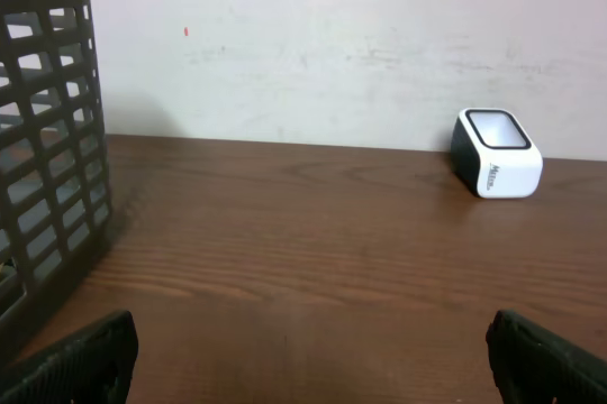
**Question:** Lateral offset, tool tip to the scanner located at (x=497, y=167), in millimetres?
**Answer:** 237 millimetres to the right

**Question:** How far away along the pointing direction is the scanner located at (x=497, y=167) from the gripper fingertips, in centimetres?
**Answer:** 36.3 centimetres

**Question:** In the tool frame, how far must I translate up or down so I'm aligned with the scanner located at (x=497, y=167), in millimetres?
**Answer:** 91 millimetres down

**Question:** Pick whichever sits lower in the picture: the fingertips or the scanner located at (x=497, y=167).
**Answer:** the fingertips

